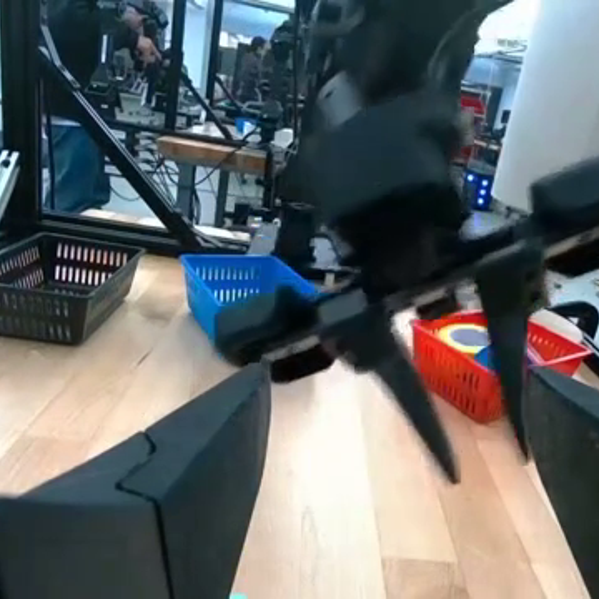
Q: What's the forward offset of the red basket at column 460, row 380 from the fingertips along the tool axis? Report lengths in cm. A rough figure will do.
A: ~32 cm
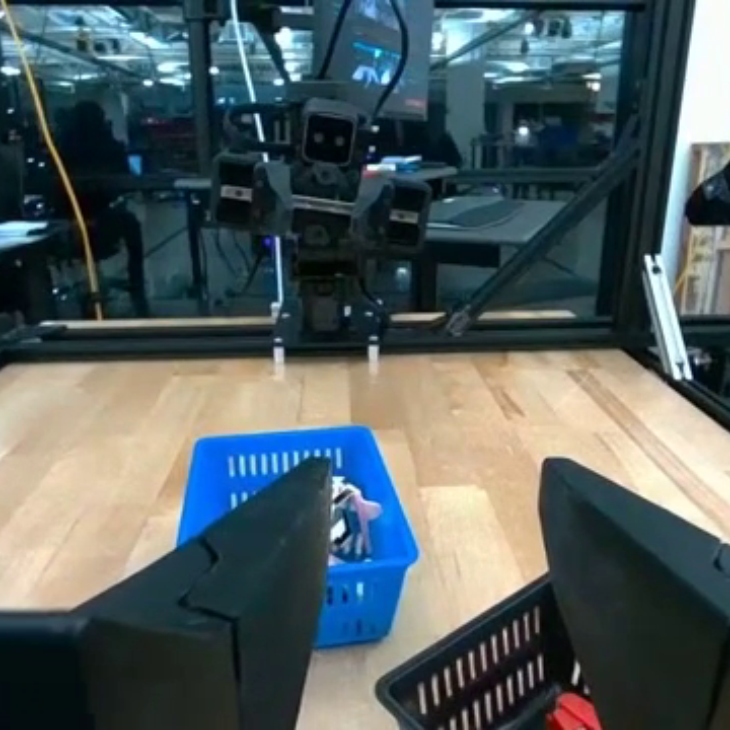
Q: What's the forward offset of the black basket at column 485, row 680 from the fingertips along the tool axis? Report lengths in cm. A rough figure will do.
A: ~12 cm
